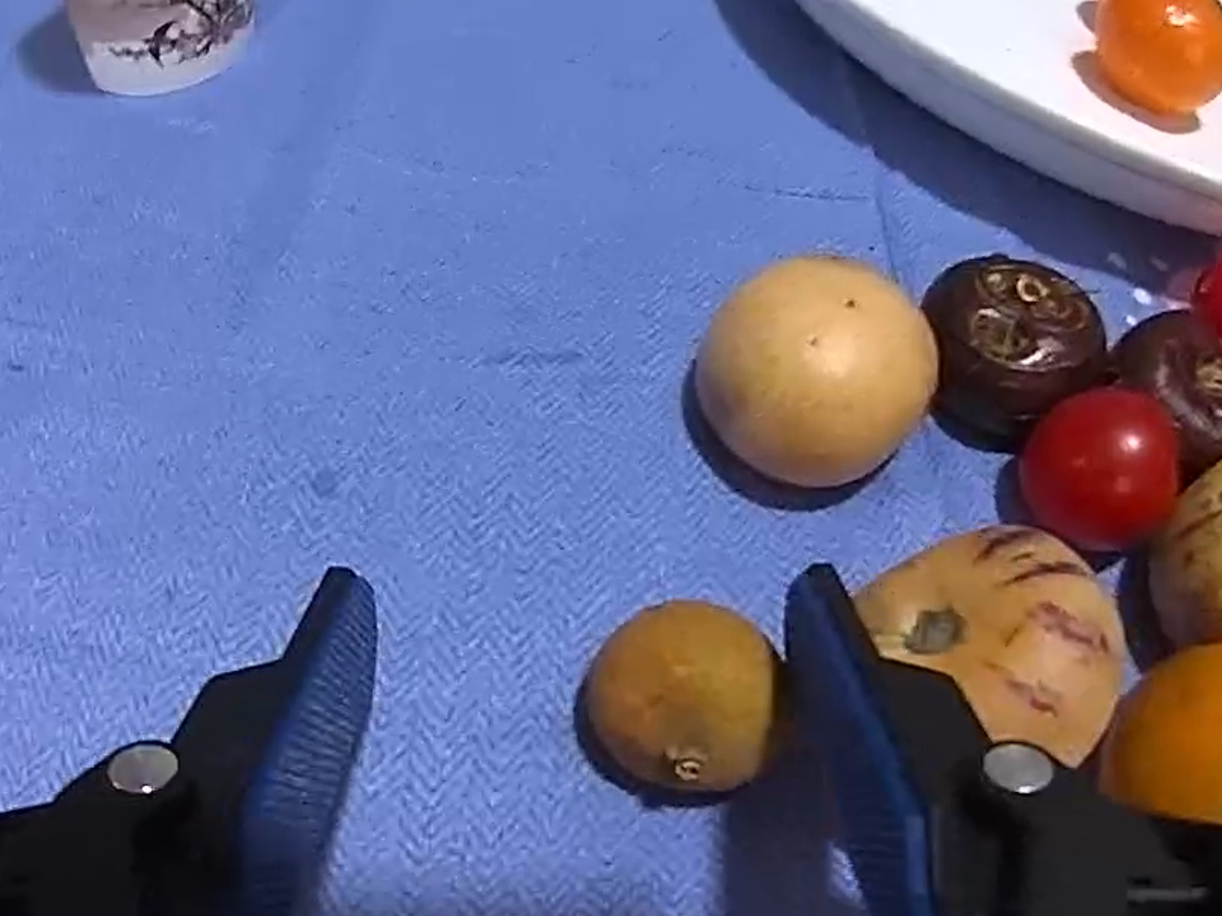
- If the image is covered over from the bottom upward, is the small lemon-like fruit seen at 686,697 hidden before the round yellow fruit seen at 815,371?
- yes
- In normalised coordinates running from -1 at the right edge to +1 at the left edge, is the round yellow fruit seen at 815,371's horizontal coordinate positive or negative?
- negative
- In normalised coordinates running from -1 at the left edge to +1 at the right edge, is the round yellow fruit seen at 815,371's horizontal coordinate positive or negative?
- positive
